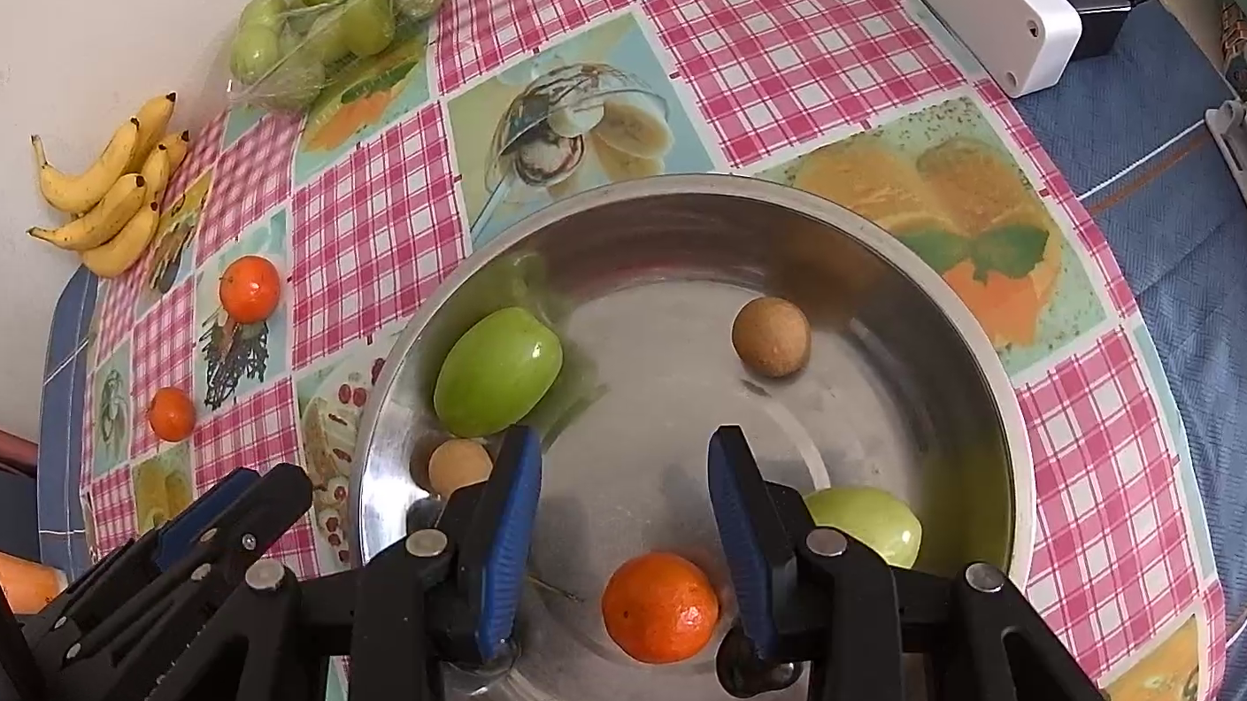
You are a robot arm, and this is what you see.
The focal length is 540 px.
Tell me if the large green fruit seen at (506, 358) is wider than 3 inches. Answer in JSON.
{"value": false}
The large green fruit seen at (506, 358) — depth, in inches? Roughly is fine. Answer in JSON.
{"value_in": 7}
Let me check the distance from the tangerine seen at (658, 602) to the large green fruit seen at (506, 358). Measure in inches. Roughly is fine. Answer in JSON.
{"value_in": 4}
